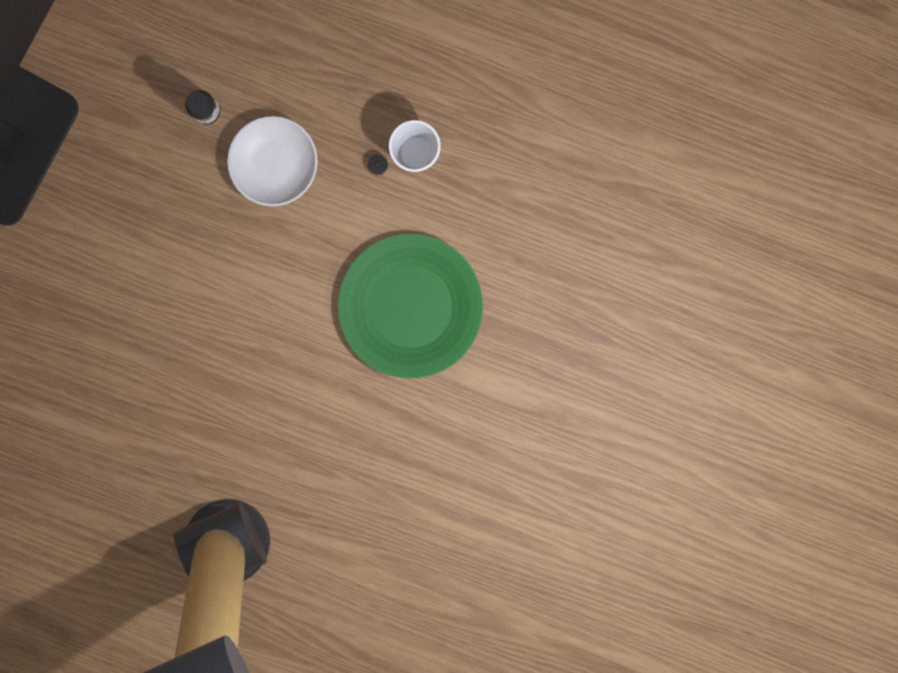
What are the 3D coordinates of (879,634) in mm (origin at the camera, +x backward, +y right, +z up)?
(-2821, 639, -442)

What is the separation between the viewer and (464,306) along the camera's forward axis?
281.3 centimetres

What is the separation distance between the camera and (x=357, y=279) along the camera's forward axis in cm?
281.0

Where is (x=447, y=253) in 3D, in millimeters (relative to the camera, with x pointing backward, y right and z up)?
(-2806, -2, 122)

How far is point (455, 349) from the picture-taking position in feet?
9.211

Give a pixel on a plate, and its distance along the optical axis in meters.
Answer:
[411,306], 2.821 meters

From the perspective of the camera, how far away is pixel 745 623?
282.2cm

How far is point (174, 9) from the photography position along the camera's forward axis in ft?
9.276

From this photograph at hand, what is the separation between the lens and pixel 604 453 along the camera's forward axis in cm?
282.3

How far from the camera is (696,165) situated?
2825 mm

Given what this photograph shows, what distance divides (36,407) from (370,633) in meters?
0.599

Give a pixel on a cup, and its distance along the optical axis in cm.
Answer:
(414,146), 282.2 cm

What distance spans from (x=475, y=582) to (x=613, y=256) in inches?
20.70

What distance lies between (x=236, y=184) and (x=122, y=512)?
20.31 inches

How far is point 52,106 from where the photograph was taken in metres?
2.817

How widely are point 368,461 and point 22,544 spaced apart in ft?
1.730
